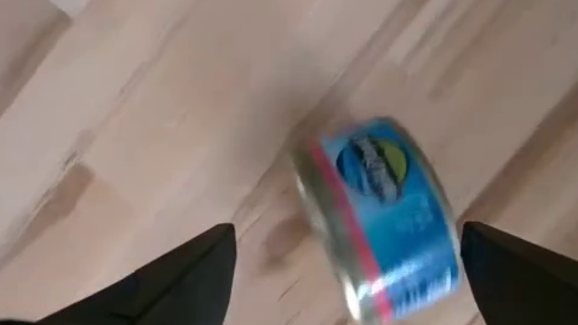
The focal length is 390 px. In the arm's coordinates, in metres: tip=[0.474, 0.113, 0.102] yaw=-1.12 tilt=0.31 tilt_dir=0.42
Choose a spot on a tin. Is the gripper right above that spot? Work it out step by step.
Tin: at (382, 226)
Going straight down, the gripper lands at: (335, 197)
Gap right in the image ≈ 0.014 m
Gap up in the image ≈ -0.003 m
Image right, in the arm's axes = (cos(yaw), sin(yaw)) = (cos(-1.12), sin(-1.12)) = (0.436, -0.900)
Image up, in the arm's axes = (-sin(yaw), cos(yaw)) = (0.900, 0.436)
Move = gap right × image right + gap up × image up = 0.014 × (0.436, -0.900) + (-0.003) × (0.900, 0.436) = (0.003, -0.014) m
Target = tip + move = (0.474, 0.113) + (0.003, -0.014) = (0.477, 0.099) m
Length of the move = √(0.003² + (-0.014)²) = 0.014 m
Lined up (within 0.02 m)? 0.014 < 0.02, so yes
